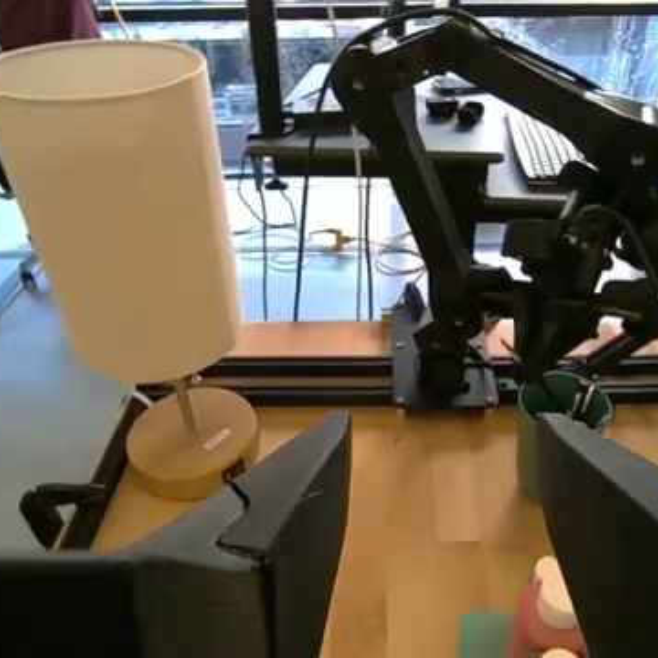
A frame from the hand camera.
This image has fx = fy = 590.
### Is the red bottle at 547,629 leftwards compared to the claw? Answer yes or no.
No

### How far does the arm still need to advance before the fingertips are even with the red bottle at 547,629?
About 18cm

